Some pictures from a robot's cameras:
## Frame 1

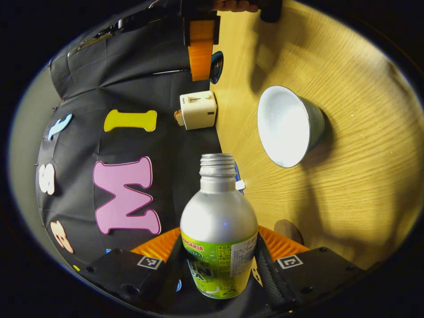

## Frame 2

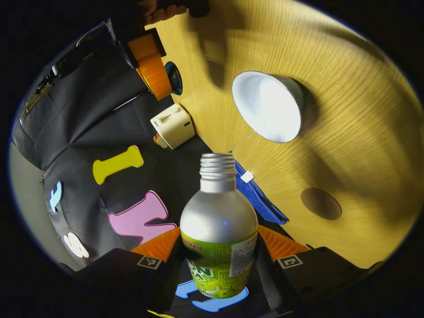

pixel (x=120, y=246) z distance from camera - 15in
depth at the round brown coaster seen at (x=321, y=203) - 8in
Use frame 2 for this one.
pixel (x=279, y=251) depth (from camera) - 3in
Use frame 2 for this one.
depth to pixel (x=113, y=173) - 22in
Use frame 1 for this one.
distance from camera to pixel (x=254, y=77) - 9in
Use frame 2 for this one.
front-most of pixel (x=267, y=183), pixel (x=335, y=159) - Pixel (x=335, y=159)
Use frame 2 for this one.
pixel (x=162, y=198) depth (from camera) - 20in
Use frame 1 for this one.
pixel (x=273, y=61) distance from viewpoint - 6in
